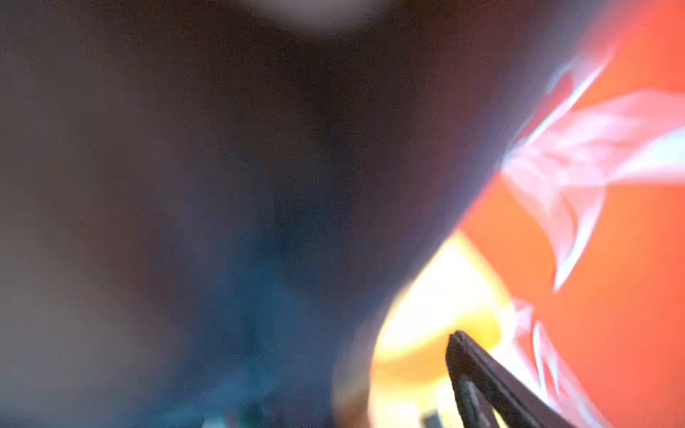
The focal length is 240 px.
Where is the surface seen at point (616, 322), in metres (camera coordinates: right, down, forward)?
(0.294, 0.112, 0.251)

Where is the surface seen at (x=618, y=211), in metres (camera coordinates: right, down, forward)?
(0.290, 0.003, 0.246)

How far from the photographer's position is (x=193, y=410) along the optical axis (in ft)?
0.27

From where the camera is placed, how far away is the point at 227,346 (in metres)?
0.16

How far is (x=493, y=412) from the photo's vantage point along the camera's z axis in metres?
0.08

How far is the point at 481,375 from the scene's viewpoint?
7.6 cm

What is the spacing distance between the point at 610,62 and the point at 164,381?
0.47m

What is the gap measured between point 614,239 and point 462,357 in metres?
0.29

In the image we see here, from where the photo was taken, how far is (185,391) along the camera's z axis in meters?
0.07

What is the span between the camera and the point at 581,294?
0.27 meters

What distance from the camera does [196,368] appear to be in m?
0.08

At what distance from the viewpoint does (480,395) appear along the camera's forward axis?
8.0cm

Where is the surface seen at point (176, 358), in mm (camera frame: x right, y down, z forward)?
(-110, 97, 167)

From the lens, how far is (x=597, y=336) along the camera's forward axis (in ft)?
0.85
